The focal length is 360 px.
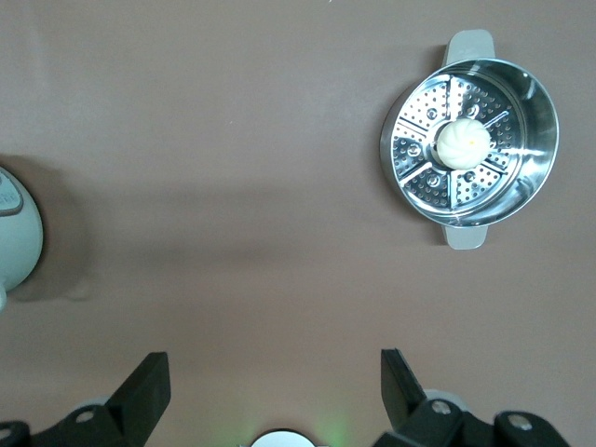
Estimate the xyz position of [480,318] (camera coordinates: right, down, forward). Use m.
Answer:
(0.329, 0.169, 0.652)

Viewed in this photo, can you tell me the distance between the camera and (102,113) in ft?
1.897

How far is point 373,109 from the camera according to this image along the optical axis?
57.1 cm

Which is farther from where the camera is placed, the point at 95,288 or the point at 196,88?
the point at 95,288

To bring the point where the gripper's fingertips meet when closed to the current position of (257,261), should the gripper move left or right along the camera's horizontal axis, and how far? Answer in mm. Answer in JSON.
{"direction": "left", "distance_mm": 64}

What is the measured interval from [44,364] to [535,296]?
3.040 feet

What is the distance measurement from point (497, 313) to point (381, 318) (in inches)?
8.32

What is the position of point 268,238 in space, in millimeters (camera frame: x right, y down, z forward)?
(-54, 24, 622)

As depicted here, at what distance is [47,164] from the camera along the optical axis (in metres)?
0.598

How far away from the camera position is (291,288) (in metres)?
0.643

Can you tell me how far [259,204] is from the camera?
609 mm

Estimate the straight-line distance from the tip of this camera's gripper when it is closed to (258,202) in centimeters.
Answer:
45.9

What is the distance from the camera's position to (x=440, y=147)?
0.569m

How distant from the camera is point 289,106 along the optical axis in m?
0.572

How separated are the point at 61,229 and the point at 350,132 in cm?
52.3

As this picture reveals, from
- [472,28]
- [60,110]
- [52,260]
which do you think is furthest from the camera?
[52,260]

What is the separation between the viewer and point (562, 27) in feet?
1.772

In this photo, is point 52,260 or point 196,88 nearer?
point 196,88

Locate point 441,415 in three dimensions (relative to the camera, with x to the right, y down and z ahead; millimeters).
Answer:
(40, 53, 100)

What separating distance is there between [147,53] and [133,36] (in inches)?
1.22

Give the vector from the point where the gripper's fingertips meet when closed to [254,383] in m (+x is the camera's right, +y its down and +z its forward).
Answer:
(-0.076, 0.244, 0.524)

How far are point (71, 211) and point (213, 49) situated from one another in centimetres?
36.6

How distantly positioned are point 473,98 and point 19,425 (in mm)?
637

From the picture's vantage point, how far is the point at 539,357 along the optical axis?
0.669 metres

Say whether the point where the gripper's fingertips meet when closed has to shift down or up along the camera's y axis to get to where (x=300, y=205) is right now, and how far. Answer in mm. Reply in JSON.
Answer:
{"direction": "up", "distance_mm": 93}

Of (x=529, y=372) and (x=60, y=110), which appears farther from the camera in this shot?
(x=529, y=372)

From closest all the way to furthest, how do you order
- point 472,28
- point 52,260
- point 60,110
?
point 472,28
point 60,110
point 52,260
